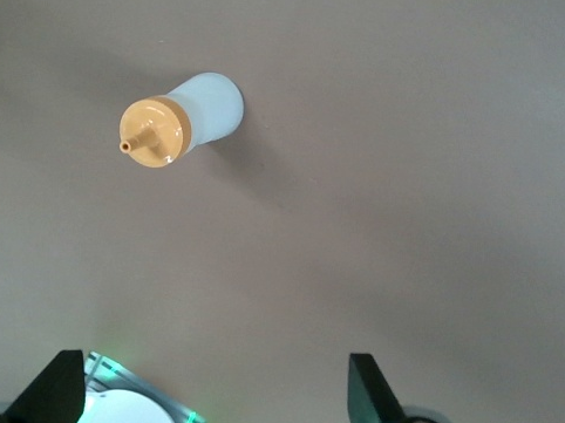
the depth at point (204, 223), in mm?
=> ~536 mm
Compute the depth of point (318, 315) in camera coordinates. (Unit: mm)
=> ~554 mm
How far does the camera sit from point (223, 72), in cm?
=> ~46.8 cm
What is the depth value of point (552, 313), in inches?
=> ~19.8 in
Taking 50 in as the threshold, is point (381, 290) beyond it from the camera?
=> No
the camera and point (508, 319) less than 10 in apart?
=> No
